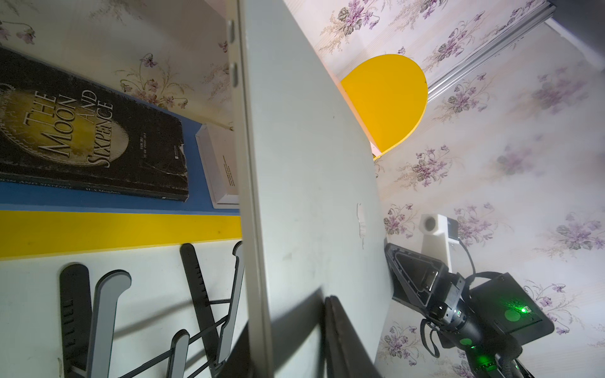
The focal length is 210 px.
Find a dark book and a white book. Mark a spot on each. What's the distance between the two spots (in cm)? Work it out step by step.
Dark book: pixel (83, 138), depth ≈ 25.6 cm
White book: pixel (215, 138), depth ≈ 40.6 cm
Gap in the image plane ≈ 10.7 cm
Depth gap = 40.6 - 25.6 = 15.0 cm
Distance = √(gap in the image plane² + depth gap²) = √(10.7² + 15.0²) = 18.4 cm
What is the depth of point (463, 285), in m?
0.273
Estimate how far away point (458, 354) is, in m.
0.646
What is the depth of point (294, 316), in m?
0.067
